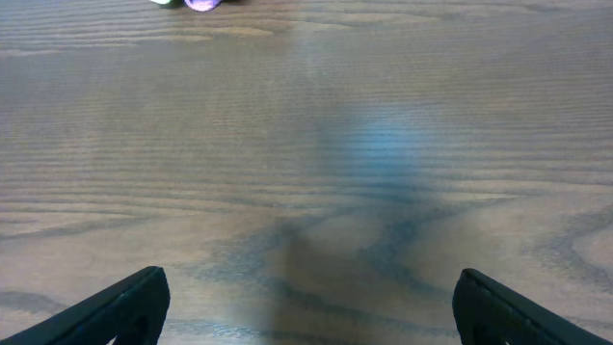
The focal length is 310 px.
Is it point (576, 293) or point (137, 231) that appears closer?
point (576, 293)

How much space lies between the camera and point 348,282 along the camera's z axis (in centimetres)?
19.2

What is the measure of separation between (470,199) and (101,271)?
253mm

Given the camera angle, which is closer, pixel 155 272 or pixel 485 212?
pixel 155 272

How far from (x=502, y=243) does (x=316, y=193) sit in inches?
4.85

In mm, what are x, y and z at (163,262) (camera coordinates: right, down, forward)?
(-95, 60, 208)

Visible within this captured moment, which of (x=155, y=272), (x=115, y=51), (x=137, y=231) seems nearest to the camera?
(x=155, y=272)

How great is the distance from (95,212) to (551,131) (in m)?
0.340

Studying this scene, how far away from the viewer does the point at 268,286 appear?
0.196m

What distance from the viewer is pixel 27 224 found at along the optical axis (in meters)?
0.228

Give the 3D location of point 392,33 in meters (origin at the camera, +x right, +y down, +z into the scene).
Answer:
(0.079, -0.128, 0.286)

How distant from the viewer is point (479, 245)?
0.642 feet

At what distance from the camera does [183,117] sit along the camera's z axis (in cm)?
26.1

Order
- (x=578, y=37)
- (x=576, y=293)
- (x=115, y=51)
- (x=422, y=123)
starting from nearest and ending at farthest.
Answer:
(x=576, y=293) < (x=422, y=123) < (x=578, y=37) < (x=115, y=51)

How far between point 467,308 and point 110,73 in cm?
33.4

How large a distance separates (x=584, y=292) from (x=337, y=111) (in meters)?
0.195

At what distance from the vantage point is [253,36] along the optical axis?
299 millimetres

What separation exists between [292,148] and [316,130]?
0.024 metres

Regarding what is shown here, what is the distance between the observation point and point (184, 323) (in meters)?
0.190

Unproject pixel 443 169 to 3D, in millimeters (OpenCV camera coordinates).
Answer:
(97, -2, 221)

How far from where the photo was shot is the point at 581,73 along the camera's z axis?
24.8cm

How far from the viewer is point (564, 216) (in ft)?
0.654
